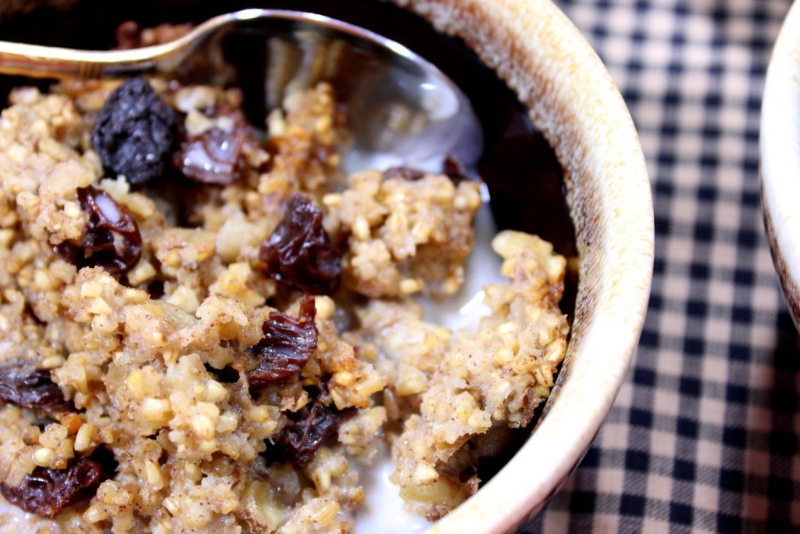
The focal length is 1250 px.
The estimated depth of the raisin at (134, 132) from the camera is 16.5cm.
The real-world width of the raisin at (134, 132) is close to 1.1cm.
